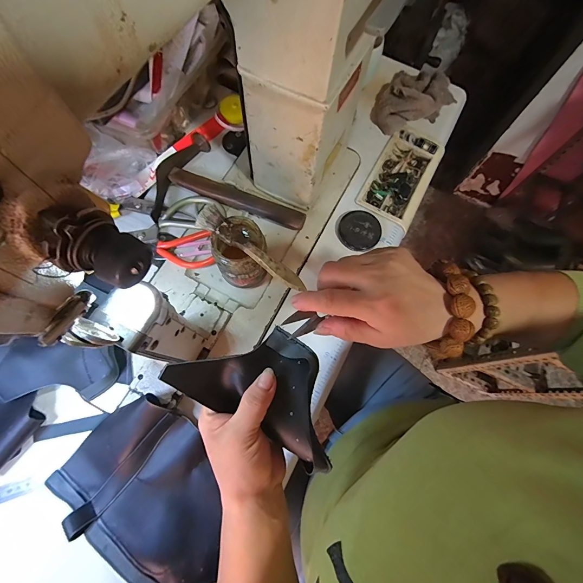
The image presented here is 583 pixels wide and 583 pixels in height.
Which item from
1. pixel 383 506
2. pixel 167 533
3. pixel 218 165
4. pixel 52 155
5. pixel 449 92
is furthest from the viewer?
pixel 449 92

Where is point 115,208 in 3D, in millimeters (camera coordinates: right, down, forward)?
(-258, -122, 451)

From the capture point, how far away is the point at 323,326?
254 millimetres

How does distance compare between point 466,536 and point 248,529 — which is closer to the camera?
point 466,536

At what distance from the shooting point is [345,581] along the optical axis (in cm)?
19.4

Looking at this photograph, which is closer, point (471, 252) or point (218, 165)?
point (218, 165)

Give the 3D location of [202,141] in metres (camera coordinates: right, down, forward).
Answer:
(-0.138, -0.234, 0.481)

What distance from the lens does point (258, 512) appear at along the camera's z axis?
0.231 metres

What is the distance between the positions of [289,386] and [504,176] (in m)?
1.349

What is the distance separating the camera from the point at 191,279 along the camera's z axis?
439 millimetres

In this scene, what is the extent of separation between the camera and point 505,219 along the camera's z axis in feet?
4.008

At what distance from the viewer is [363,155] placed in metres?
0.522

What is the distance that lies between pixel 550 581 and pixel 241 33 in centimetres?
43.3

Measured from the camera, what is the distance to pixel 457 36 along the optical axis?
51.27 inches

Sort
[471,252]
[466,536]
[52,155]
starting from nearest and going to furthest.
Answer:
[52,155] → [466,536] → [471,252]

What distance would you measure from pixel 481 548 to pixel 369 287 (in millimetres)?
170

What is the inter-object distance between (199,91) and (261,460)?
54.1 cm

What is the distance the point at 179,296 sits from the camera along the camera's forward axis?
42.9 cm

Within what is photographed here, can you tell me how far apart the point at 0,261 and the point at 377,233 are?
1.432 ft

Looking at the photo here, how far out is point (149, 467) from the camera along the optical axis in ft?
1.191

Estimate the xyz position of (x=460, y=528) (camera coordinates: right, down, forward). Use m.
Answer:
(0.106, 0.148, 0.192)

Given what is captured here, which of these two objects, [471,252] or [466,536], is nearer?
[466,536]

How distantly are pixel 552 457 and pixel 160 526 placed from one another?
38.1 cm
